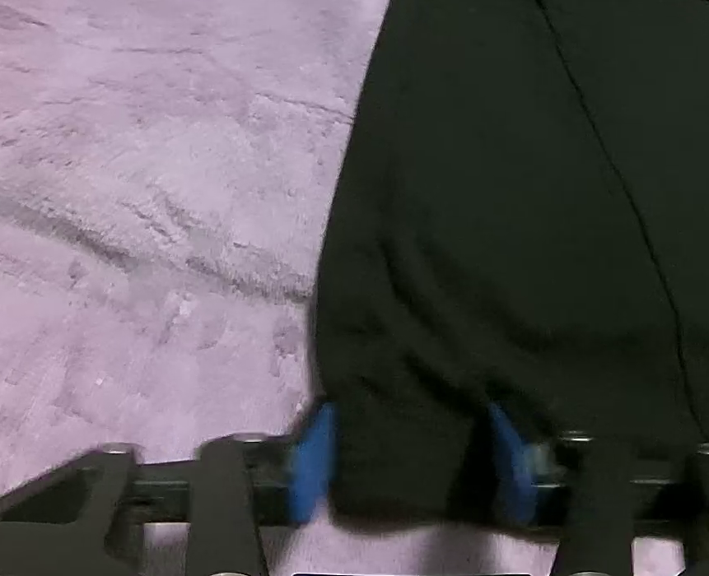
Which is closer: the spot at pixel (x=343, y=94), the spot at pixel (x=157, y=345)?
The spot at pixel (x=157, y=345)
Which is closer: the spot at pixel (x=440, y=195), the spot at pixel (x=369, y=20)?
The spot at pixel (x=440, y=195)
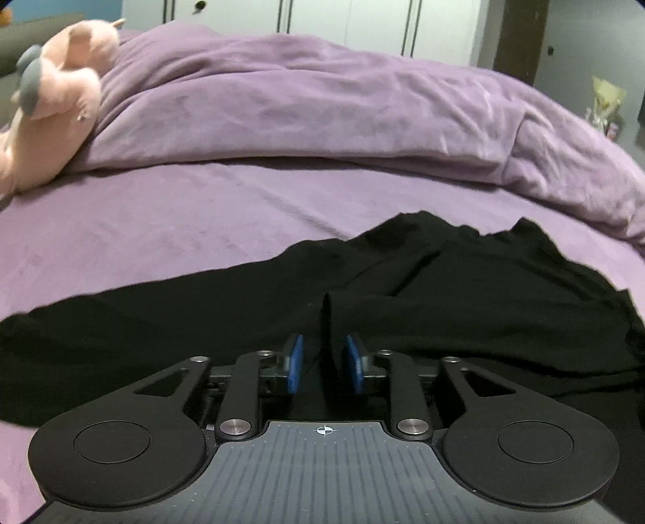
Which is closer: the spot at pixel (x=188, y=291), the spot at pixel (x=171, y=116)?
The spot at pixel (x=188, y=291)
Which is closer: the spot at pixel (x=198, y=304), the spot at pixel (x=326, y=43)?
The spot at pixel (x=198, y=304)
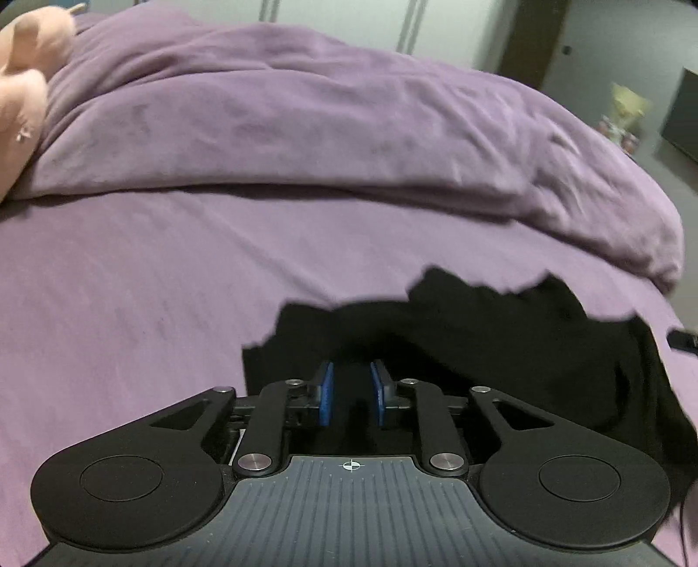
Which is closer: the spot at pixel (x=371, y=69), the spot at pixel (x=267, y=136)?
The spot at pixel (x=267, y=136)
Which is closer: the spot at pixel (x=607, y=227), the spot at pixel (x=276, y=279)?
The spot at pixel (x=276, y=279)
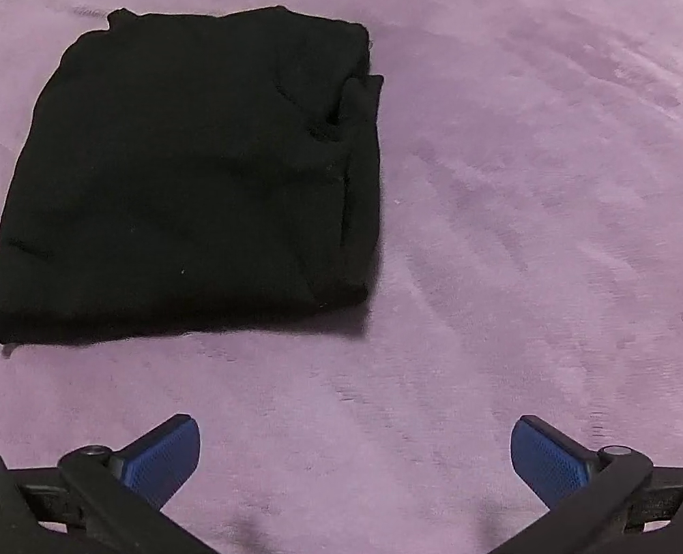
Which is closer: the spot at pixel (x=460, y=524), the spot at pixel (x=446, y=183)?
The spot at pixel (x=460, y=524)
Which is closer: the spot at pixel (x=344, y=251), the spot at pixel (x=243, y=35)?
The spot at pixel (x=344, y=251)
